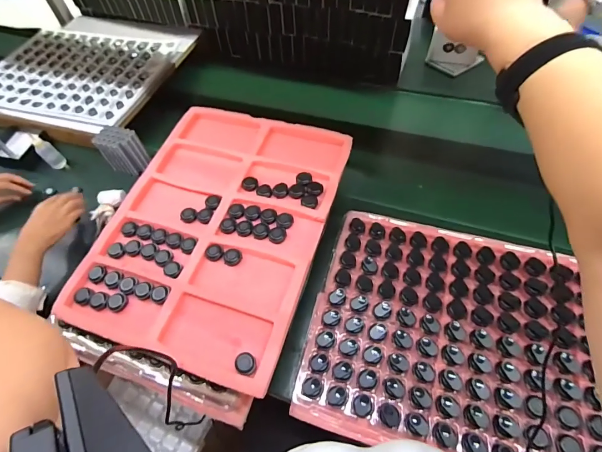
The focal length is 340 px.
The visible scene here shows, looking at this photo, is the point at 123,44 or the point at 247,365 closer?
the point at 247,365

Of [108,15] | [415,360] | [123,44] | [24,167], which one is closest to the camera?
[415,360]

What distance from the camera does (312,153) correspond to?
2.236 feet

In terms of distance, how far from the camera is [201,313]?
52.8 cm

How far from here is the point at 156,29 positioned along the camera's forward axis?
3.344ft

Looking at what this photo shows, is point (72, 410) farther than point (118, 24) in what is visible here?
No

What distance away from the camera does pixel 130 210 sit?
25.01 inches

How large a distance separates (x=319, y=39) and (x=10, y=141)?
0.851 m

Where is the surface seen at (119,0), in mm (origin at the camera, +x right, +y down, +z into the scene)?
(-564, -700, 1043)

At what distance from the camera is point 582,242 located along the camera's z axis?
262mm

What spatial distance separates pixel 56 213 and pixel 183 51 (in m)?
0.596

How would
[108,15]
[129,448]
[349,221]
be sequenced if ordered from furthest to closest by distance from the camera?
[108,15] > [349,221] > [129,448]

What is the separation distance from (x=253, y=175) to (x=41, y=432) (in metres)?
0.565

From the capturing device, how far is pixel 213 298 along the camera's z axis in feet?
1.774

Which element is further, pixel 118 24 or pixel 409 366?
pixel 118 24

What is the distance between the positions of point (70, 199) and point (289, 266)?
0.489m

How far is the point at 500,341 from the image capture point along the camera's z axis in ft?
1.725

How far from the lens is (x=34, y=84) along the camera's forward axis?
2.958ft

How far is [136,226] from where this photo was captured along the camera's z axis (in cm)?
61.8

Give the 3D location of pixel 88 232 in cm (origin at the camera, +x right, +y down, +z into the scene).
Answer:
(-49.1, 1.6, 77.3)

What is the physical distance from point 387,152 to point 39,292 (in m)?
0.867

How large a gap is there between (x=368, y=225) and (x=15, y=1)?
1.821m

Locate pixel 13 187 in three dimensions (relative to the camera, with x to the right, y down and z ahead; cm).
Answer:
(-64.1, -8.6, 74.0)
